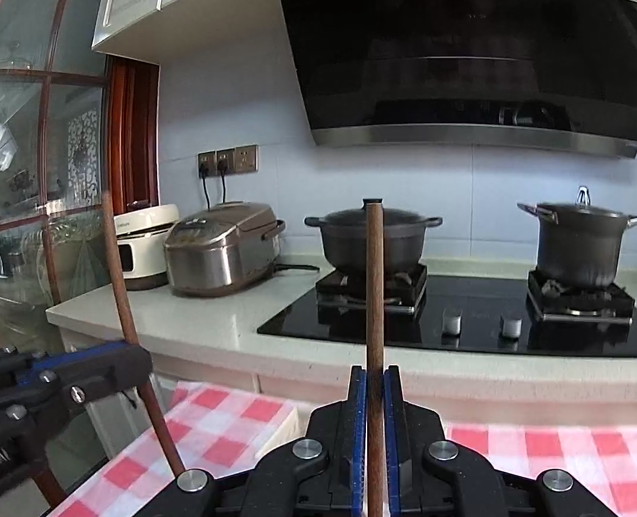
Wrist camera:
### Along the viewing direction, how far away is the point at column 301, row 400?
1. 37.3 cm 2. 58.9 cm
2

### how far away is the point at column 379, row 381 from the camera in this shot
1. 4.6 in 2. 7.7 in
1

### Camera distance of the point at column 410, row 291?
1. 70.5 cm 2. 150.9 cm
1

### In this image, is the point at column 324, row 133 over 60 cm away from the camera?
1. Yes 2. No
1

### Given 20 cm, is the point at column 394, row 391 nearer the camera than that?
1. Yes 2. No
1

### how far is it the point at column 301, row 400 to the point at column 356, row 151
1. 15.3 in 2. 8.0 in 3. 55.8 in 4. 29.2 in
4

